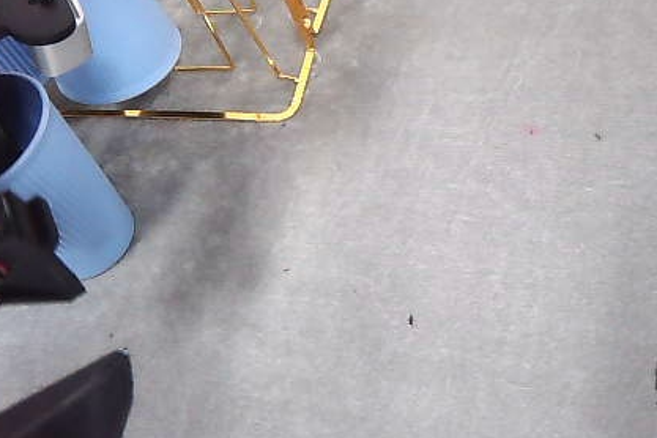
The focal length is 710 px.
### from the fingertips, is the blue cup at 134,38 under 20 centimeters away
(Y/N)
N

